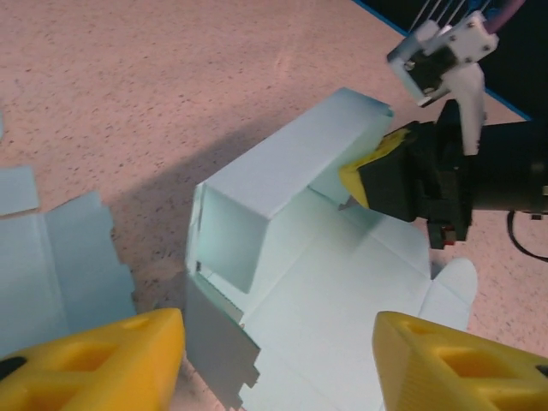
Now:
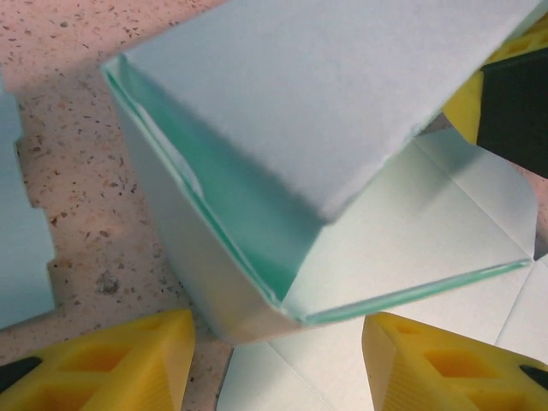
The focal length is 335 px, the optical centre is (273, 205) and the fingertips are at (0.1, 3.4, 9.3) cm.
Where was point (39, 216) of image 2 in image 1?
[125, 268]
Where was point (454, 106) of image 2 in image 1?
[352, 189]
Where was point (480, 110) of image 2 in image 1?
[364, 189]
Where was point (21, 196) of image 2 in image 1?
[114, 258]
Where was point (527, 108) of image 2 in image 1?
[379, 186]
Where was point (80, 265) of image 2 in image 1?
[142, 300]
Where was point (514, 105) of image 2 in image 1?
[373, 186]
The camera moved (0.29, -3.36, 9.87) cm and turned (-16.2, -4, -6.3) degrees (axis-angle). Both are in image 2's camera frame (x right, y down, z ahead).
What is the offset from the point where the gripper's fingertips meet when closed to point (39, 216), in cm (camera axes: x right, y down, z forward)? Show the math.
Match in image 1: (125, 268)
Lens distortion: small
Corrected for the turn = (125, 268) rotated by (16.2, 4, 6.3) degrees = (152, 157)
Shift in x = 152 − 39 = 113 px
Pixels from centre = 152 − 273 = -121 px
Depth = (focal length × move right − pixels from centre × move ahead) ÷ shift = (335 × 0.29 − (-121) × 9.87) ÷ 113 = (97.15 − (-1194.27)) ÷ 113 = 1291.42 ÷ 113 = 11.4 cm
Right of the camera = (x − centre x) × depth ÷ focal length = (39 − 273) × 11.4 ÷ 335 = -8.0 cm
Down from the camera = (y − centre y) × depth ÷ focal length = (216 − 205) × 11.4 ÷ 335 = 0.4 cm
Offset = (right, down, depth) − fingertips = (-8.0, 0.4, 11.4) − (0.1, 3.4, 9.3) = (-8.1, -3.0, 2.1) cm
Between the fingers? no
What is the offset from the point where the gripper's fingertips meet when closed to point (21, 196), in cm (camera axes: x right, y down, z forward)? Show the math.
Match in image 1: (114, 258)
Lens distortion: small
Corrected for the turn = (114, 258) rotated by (16.2, 4, 6.3) degrees = (142, 147)
Shift in x = 142 − 21 = 121 px
Pixels from centre = 142 − 273 = -131 px
Depth = (focal length × move right − pixels from centre × move ahead) ÷ shift = (335 × 0.29 − (-131) × 9.87) ÷ 121 = (97.15 − (-1292.97)) ÷ 121 = 1390.12 ÷ 121 = 11.5 cm
Right of the camera = (x − centre x) × depth ÷ focal length = (21 − 273) × 11.5 ÷ 335 = -8.7 cm
Down from the camera = (y − centre y) × depth ÷ focal length = (196 − 205) × 11.5 ÷ 335 = -0.3 cm
Offset = (right, down, depth) − fingertips = (-8.7, -0.3, 11.5) − (0.1, 3.4, 9.3) = (-8.8, -3.7, 2.2) cm
Between the fingers? no
